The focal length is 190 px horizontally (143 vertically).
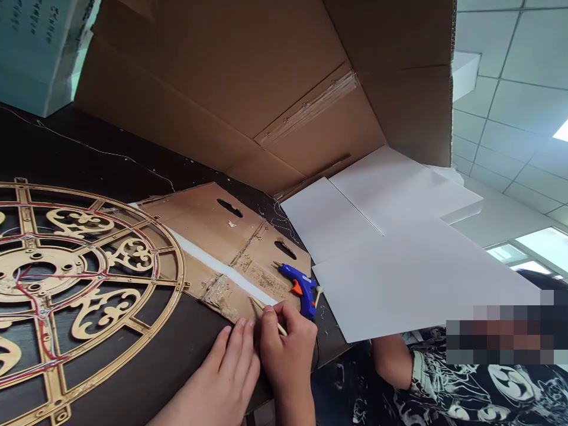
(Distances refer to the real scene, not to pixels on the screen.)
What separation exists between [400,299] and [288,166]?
0.546 metres

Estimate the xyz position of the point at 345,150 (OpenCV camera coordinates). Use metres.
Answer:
(0.198, -0.269, 0.625)

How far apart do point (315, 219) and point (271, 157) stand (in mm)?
302

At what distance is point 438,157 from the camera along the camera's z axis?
532mm

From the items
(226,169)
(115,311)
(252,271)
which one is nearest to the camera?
(115,311)

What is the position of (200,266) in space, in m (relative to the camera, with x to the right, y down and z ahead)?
(-0.130, 0.109, 0.284)

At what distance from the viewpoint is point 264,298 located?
0.325 metres

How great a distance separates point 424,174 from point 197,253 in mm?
592

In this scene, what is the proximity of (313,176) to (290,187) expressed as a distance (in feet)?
0.342

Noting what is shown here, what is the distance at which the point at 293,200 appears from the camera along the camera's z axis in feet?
2.471

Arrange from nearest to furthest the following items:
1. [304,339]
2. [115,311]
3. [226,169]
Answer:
[115,311] < [304,339] < [226,169]

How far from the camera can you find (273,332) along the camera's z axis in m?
0.243

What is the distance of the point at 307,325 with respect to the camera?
251 millimetres

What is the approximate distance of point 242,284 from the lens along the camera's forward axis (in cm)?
31.3

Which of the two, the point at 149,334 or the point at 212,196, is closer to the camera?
the point at 149,334

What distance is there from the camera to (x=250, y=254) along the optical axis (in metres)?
0.385

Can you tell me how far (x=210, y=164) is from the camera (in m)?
0.571

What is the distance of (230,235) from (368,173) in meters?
0.507

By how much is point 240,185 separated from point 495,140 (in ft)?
9.896

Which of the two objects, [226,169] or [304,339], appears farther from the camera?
[226,169]

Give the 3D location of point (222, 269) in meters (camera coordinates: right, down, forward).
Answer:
(-0.103, 0.125, 0.310)

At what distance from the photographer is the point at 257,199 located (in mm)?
651

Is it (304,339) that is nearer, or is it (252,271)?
(304,339)
